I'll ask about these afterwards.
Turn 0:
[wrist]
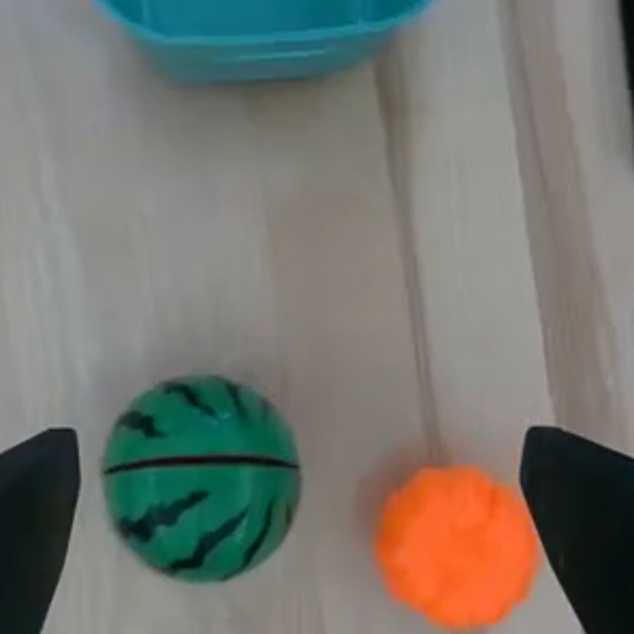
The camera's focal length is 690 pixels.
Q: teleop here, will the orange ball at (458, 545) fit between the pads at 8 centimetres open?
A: yes
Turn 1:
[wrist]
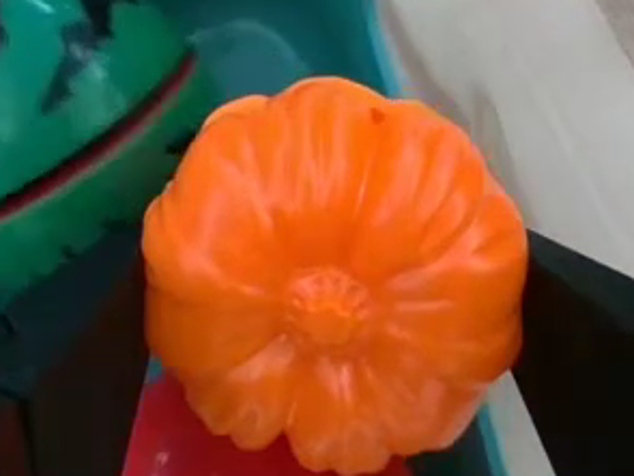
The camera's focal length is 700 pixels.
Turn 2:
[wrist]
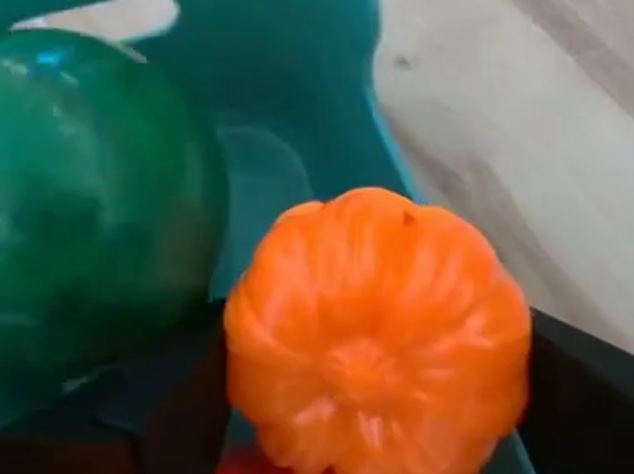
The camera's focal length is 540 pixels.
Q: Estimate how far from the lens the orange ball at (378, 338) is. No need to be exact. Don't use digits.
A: eight centimetres
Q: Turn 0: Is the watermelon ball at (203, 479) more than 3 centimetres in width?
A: yes
